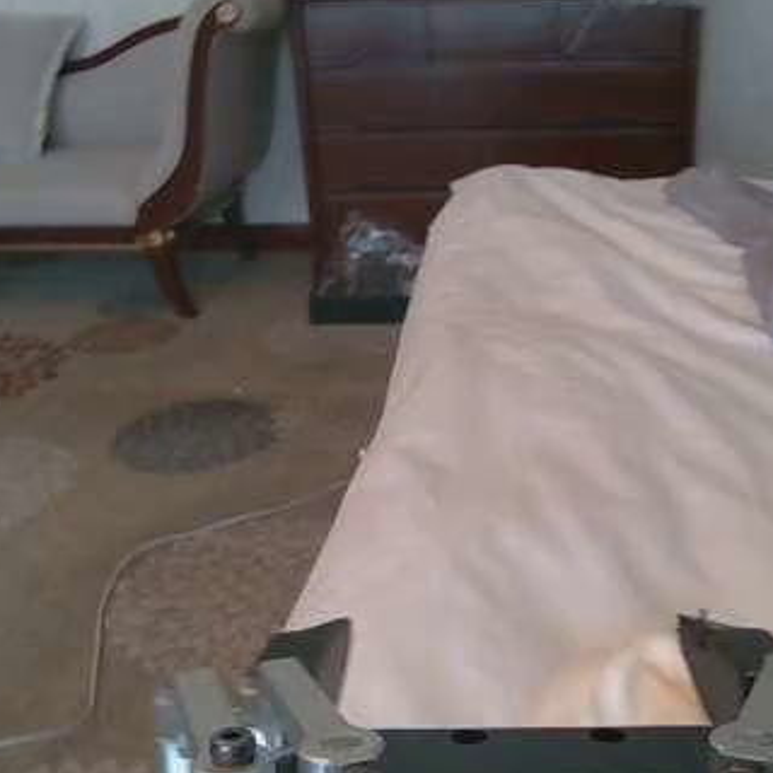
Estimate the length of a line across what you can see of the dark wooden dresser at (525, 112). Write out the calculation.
Physical span: about 112.2 cm
Edge pixels: (303, 133), (695, 96)
Span in pixels = sqrt((695 - 303)^2 + (133 - 96)^2) = 394 px
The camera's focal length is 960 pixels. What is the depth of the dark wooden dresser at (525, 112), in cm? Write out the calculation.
Distance from the camera = focal length * physical span / span in pixels = 960 * 112.2 / 394 = 273.4 cm
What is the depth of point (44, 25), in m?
3.049
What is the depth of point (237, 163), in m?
2.910
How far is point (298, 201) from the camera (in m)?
3.335
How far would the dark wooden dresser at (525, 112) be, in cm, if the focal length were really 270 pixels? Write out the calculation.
Distance from the camera = focal length * physical span / span in pixels = 270 * 112.2 / 394 = 76.9 cm
